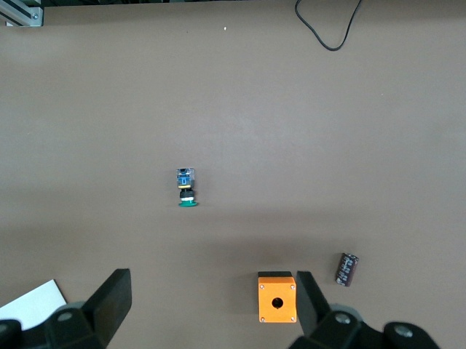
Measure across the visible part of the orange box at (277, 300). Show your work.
True span: about 9.4 cm
Edges: (277, 272), (277, 322)
Apparent span = 322 - 272 = 50 px
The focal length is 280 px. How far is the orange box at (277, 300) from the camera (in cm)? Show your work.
Depth = focal length * true span / apparent span = 280 * 9.4 / 50 = 52.6 cm
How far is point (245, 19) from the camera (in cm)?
58.2
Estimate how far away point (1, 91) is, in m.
0.62
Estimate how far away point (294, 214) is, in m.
0.59
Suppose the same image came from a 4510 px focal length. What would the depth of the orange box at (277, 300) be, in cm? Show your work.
Depth = focal length * true span / apparent span = 4510 * 9.4 / 50 = 847.9 cm
